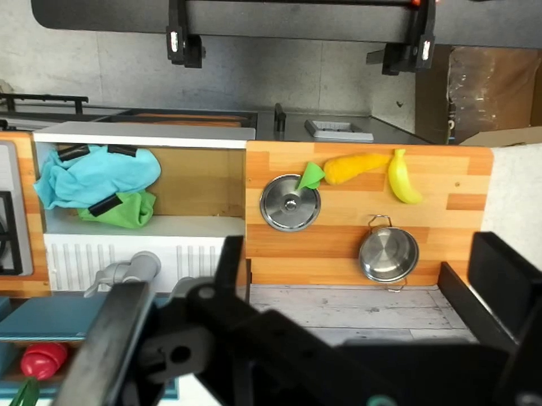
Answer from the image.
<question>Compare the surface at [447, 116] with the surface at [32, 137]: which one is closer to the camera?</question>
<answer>The surface at [32, 137].</answer>
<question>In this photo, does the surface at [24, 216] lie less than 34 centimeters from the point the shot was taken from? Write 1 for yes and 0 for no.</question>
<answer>0</answer>
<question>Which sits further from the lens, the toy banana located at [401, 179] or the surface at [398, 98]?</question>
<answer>The surface at [398, 98].</answer>
